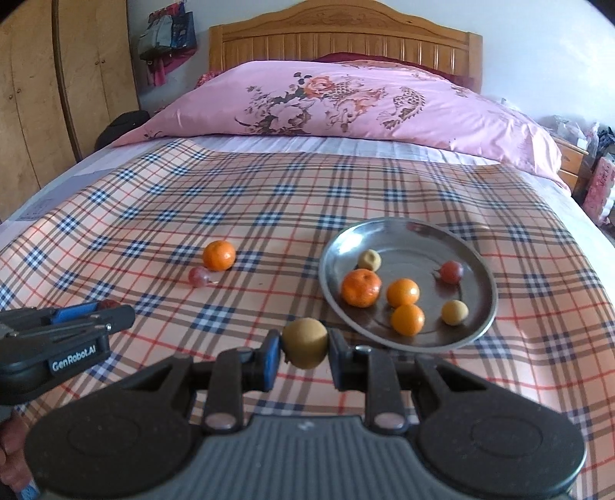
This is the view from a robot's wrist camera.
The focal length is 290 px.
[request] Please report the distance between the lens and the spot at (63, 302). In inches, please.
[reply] I'd say 12.3 inches.
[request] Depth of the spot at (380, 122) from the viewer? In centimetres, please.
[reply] Its depth is about 75.8 centimetres.
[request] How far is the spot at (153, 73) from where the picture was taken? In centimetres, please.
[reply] The spot at (153, 73) sits about 175.2 centimetres away.
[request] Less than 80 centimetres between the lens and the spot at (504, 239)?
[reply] yep
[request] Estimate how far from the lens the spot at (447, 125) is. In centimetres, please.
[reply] 74.9 centimetres.
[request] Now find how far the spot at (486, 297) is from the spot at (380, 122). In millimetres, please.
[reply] approx 671 millimetres
